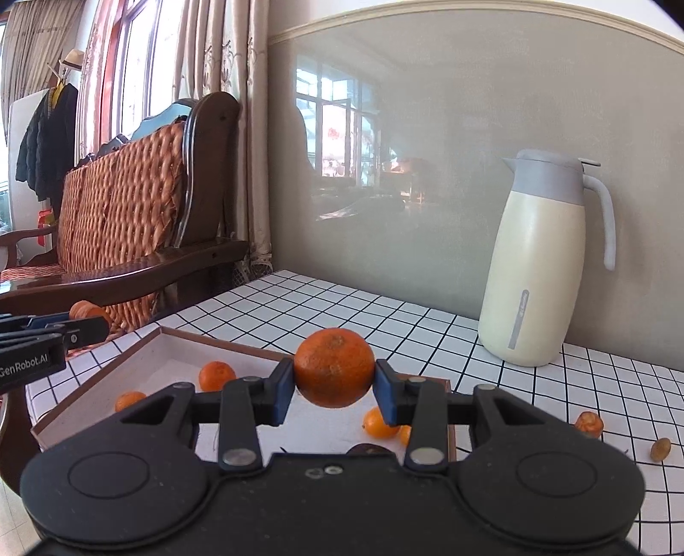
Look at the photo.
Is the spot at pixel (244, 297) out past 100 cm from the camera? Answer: No
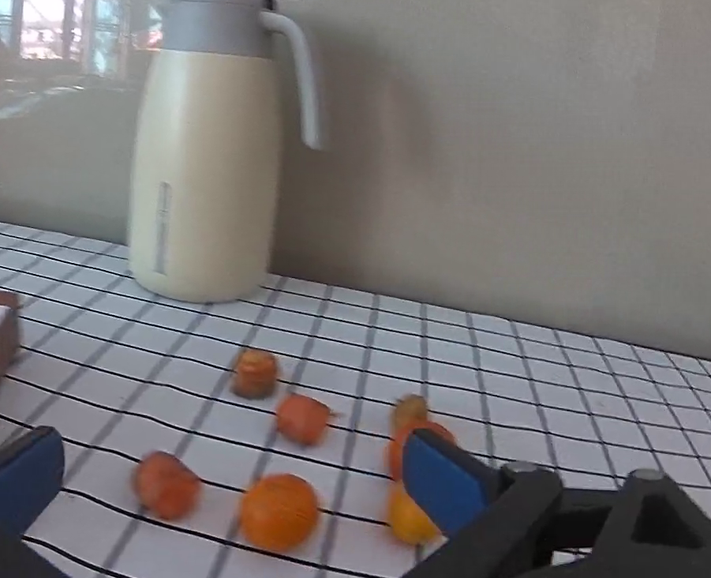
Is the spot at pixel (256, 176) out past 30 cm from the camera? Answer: Yes
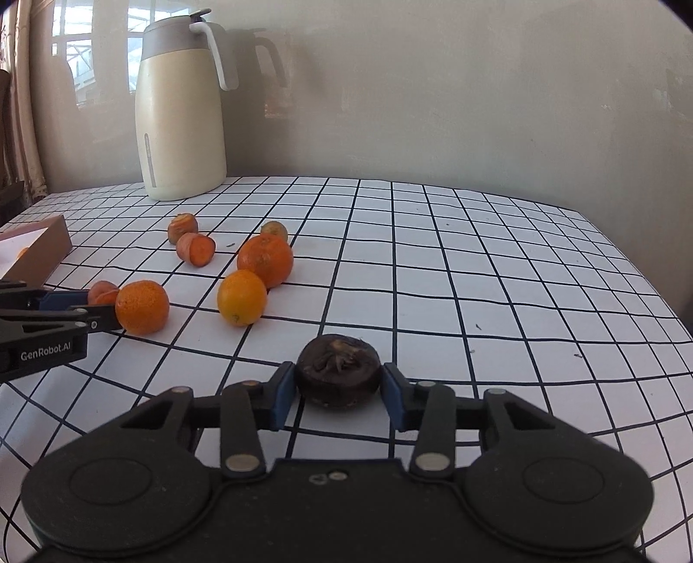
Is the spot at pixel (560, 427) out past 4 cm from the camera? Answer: Yes
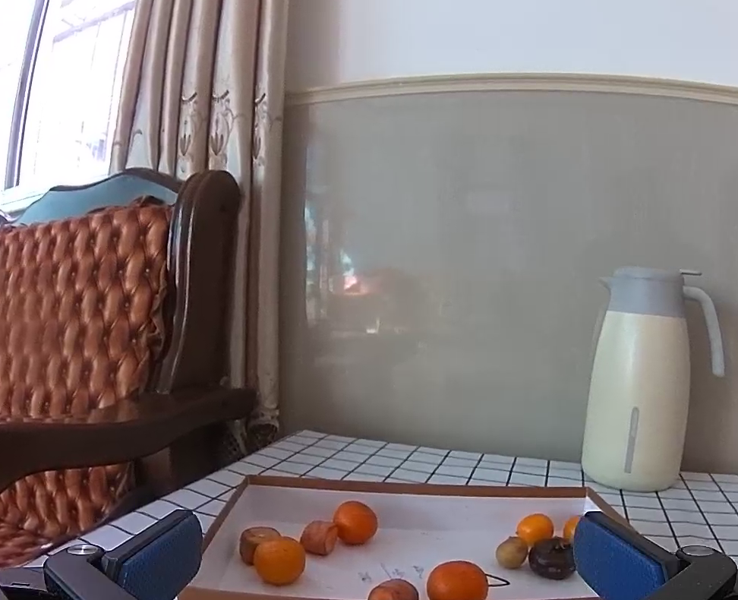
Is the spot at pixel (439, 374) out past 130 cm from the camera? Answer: No
